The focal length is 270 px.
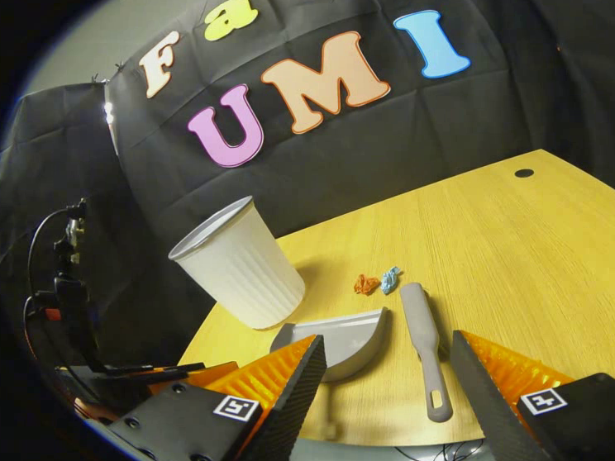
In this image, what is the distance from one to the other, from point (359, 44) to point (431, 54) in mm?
202

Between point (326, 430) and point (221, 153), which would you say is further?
point (221, 153)

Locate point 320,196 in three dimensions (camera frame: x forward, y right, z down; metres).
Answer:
(0.876, 0.039, -0.127)

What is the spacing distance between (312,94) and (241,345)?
0.741 meters

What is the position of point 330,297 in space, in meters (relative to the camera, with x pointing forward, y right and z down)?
(0.477, 0.038, 0.135)

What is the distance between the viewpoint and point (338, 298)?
45.8 cm

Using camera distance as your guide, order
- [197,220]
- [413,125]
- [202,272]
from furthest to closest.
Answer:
[197,220], [413,125], [202,272]

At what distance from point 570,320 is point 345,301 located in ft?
1.135

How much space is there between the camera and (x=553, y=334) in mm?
181

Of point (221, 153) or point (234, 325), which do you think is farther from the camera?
point (221, 153)

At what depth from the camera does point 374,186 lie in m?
0.813

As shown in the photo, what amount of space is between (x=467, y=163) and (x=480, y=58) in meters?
0.385

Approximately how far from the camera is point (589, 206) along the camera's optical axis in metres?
0.284

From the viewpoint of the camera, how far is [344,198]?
0.861 meters

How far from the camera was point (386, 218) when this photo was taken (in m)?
0.643

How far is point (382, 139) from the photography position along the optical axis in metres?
0.728

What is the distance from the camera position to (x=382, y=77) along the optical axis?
0.630 metres

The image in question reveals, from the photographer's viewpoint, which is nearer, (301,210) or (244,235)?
(244,235)

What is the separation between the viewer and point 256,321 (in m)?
0.478

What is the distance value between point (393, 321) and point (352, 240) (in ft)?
1.019

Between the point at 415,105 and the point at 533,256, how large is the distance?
1.883 feet

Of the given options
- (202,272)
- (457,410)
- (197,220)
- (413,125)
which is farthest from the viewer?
(197,220)

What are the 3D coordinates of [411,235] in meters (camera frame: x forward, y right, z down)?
(0.513, 0.205, 0.010)
